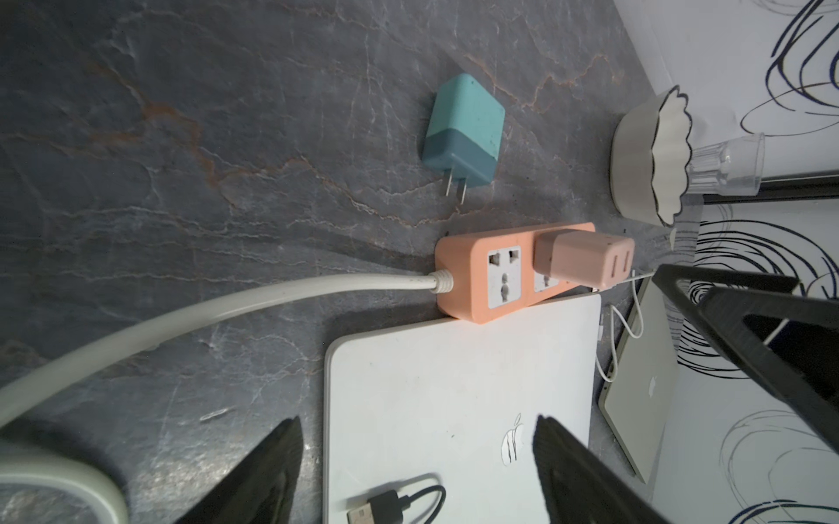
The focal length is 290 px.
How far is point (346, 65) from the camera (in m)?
0.143
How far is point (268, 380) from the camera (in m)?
0.135
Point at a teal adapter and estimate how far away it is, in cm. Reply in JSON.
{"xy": [461, 148], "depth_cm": 15.9}
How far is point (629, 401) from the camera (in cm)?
40.7
